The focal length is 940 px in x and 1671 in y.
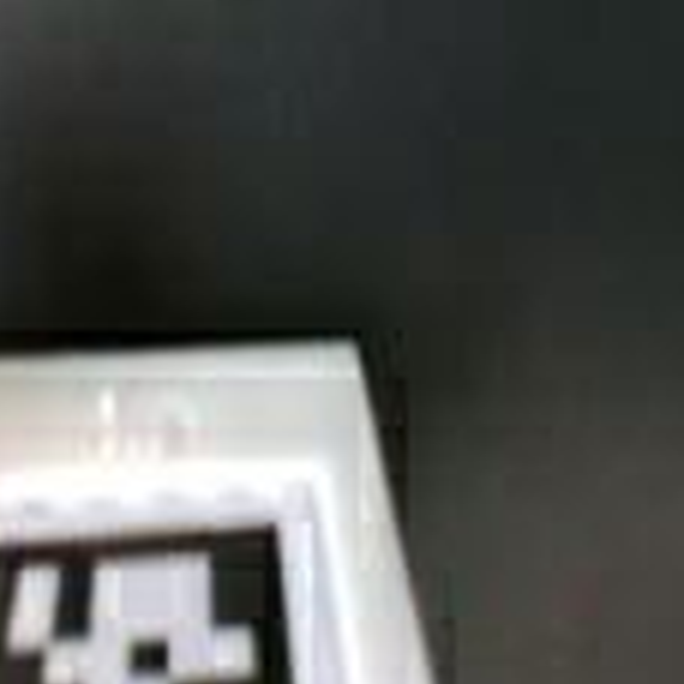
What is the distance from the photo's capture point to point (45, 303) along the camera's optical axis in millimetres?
87

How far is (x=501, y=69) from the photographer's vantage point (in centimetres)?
8.9

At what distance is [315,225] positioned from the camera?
9.0 centimetres

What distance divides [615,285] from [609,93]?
0.42 inches

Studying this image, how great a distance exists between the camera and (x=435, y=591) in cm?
9.9

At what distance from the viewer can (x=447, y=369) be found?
0.094 m

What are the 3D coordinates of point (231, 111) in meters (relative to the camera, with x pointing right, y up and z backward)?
(-0.010, 0.012, -0.086)

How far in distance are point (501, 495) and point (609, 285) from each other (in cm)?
1.5

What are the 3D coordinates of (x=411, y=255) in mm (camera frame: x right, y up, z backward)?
(6, 5, -91)

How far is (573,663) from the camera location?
0.339ft

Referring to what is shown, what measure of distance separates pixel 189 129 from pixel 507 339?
1.30 inches

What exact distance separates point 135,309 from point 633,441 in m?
0.050

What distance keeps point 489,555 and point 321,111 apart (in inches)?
1.24

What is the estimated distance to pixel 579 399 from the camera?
0.319 feet

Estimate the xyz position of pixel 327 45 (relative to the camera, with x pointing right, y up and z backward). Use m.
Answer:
(-0.001, 0.015, -0.086)

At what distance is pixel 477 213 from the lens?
0.092 m

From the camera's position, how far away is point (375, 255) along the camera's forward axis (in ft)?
0.298

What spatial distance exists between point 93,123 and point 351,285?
0.085ft
